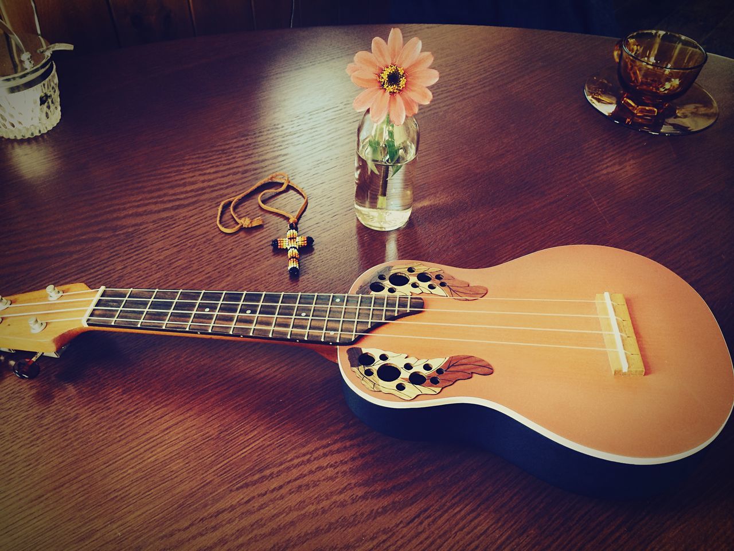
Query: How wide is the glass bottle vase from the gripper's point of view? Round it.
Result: around 5 cm
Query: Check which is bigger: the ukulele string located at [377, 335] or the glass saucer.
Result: the ukulele string
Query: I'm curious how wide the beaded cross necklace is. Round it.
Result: around 7 cm
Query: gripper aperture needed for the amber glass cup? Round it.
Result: around 9 cm
